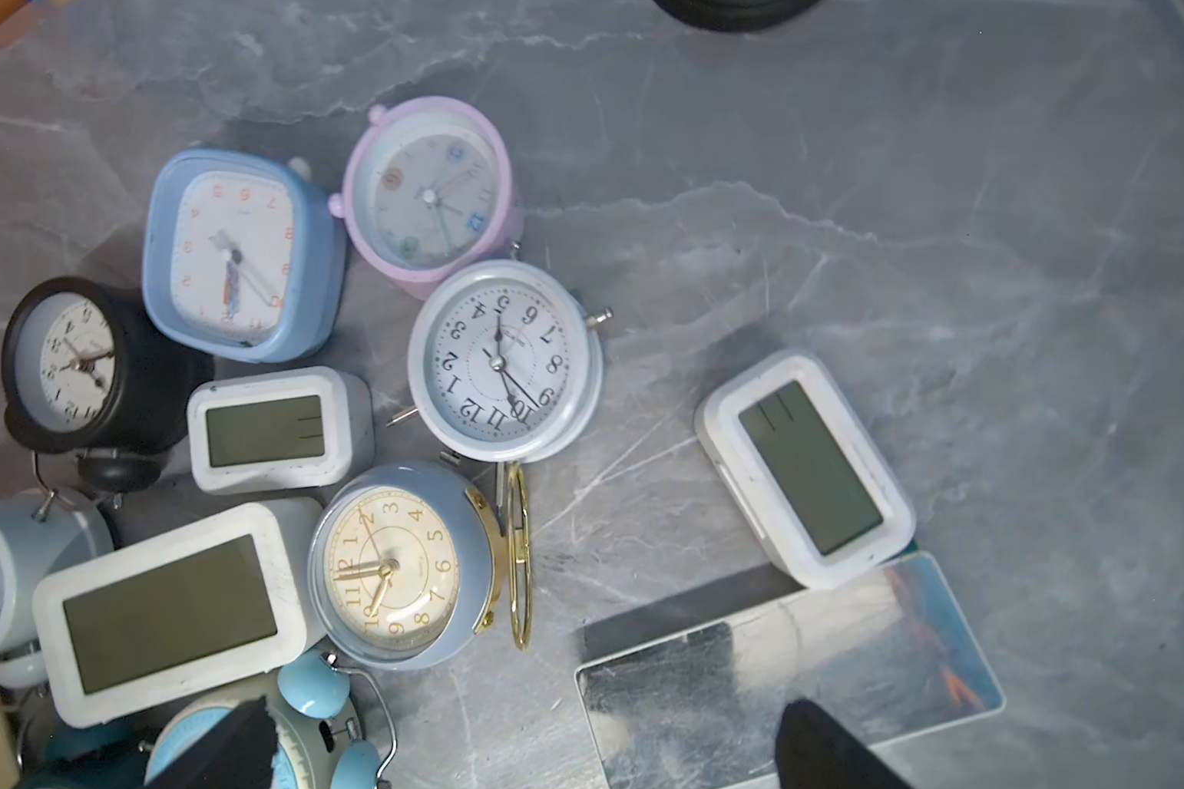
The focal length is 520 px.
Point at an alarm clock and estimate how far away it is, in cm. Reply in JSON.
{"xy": [246, 243], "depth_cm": 26.1}
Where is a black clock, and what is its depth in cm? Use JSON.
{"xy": [97, 381], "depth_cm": 26.7}
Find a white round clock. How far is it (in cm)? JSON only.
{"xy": [502, 345], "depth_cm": 23.1}
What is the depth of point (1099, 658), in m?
0.218
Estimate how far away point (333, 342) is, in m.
0.285
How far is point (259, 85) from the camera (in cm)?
30.3
